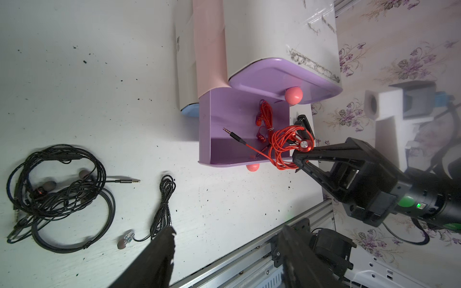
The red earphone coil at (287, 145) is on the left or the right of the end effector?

right

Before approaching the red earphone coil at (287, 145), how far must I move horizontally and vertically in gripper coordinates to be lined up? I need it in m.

right 0.089 meters; down 0.025 meters

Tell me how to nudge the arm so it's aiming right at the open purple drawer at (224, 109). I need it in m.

left 0.006 meters; up 0.007 meters

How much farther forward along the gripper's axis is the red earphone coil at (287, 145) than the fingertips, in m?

approximately 0.151 meters

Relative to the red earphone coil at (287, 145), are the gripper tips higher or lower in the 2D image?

lower

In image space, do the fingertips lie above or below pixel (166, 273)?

above

